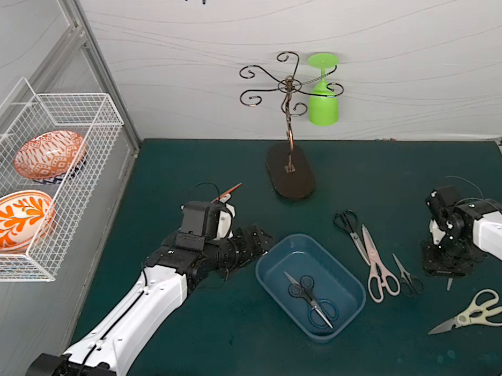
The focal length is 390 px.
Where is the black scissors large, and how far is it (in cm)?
(315, 307), 88.3 cm
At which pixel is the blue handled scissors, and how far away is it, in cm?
(322, 314), 87.1 cm
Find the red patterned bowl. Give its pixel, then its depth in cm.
(47, 157), 73.9 cm
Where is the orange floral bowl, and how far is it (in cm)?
(12, 221), 64.5 cm
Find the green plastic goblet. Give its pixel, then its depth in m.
(322, 103), 1.007 m
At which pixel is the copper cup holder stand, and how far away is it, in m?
(290, 168), 1.147 m
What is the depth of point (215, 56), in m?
1.047
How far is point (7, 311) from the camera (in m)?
0.731
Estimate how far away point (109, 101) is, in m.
0.777
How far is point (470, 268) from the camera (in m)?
0.796
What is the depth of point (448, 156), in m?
1.206
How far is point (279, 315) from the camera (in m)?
0.842
